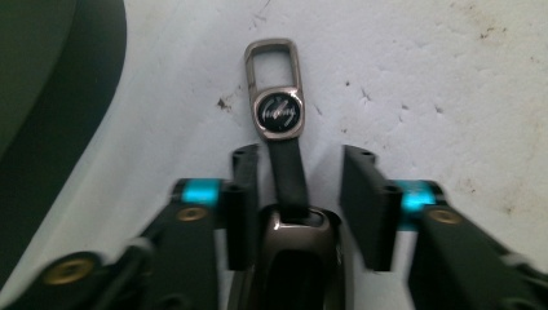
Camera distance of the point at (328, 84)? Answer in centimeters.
The point at (328, 84) sits about 11.7 centimeters away.

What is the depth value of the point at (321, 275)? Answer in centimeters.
It's about 7.8 centimeters away.

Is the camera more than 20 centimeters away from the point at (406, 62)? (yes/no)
no

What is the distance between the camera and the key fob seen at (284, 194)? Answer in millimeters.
94 millimeters from the camera.

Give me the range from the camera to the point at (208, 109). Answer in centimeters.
It's roughly 11.5 centimeters from the lens.

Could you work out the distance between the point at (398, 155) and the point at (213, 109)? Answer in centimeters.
Around 7.7 centimeters.

